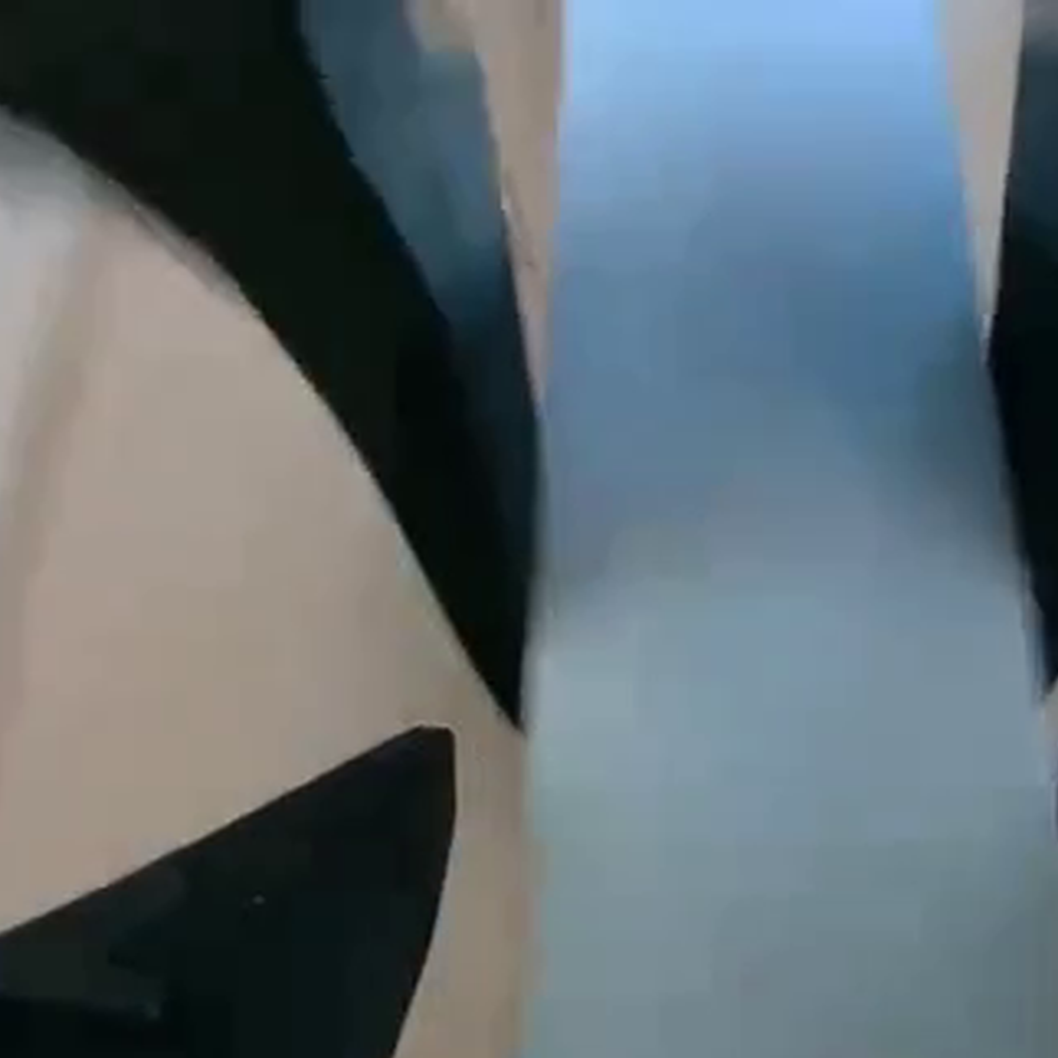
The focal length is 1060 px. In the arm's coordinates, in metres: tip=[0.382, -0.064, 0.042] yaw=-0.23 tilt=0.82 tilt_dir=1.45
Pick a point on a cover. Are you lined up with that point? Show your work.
Cover: pixel (774, 660)
Spot straight below the gripper: (765, 786)
Gap right in the image ≈ 0.001 m
Gap up in the image ≈ 0.012 m
Image right, in the arm's axes = (cos(yaw), sin(yaw)) = (cos(-0.23), sin(-0.23)) = (0.974, -0.228)
Image up, in the arm's axes = (-sin(yaw), cos(yaw)) = (0.228, 0.974)
Move = gap right × image right + gap up × image up = 0.001 × (0.974, -0.228) + 0.012 × (0.228, 0.974) = (0.004, 0.011) m
Target = tip + move = (0.382, -0.064) + (0.004, 0.011) = (0.386, -0.053) m
Distance to move = √(0.004² + 0.011²) = 0.012 m
Lined up (within 0.02 m)? 0.012 < 0.02, so yes
